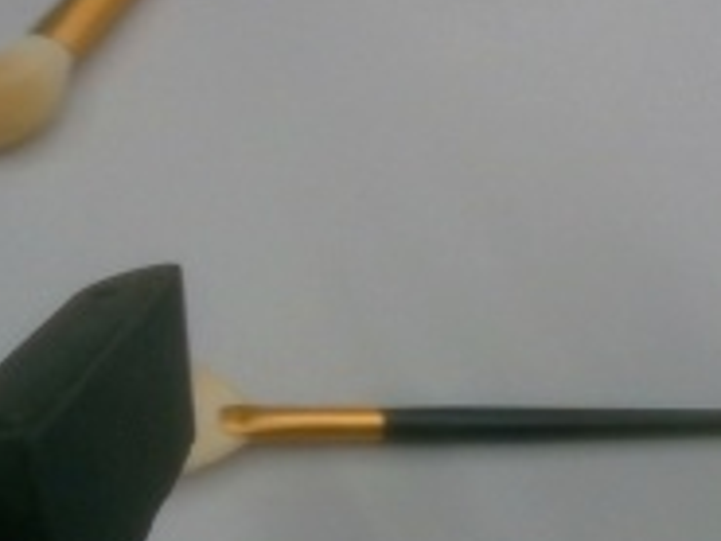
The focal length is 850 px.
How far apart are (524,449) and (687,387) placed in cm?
4.8

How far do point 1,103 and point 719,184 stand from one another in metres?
0.20

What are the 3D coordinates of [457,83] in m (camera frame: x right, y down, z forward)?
(0.030, -0.057, 0.258)

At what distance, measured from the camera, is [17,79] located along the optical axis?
215 mm

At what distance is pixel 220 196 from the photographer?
0.22 m

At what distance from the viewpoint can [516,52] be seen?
0.27m

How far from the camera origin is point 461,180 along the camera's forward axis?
237 millimetres

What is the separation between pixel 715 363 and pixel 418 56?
0.13 meters

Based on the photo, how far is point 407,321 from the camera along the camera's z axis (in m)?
0.21

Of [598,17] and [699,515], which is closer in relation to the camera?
[699,515]

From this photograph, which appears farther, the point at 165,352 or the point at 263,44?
the point at 263,44

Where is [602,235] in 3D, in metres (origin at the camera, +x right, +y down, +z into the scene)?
(0.068, -0.010, 0.233)

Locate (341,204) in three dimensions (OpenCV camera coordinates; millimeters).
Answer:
(-5, -18, 227)

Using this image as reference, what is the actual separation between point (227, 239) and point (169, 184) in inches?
0.90

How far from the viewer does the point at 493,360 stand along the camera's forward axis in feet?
0.68

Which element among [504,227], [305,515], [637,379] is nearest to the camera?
[305,515]

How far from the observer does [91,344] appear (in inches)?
3.16

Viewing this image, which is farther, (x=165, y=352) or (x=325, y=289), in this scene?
(x=325, y=289)

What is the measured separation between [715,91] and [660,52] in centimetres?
2.3

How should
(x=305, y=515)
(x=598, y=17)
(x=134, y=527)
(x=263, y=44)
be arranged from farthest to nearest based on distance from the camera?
1. (x=598, y=17)
2. (x=263, y=44)
3. (x=305, y=515)
4. (x=134, y=527)

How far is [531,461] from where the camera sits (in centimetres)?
19.3

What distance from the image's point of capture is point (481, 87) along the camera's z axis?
0.26 metres

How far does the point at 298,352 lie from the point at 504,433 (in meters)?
0.05
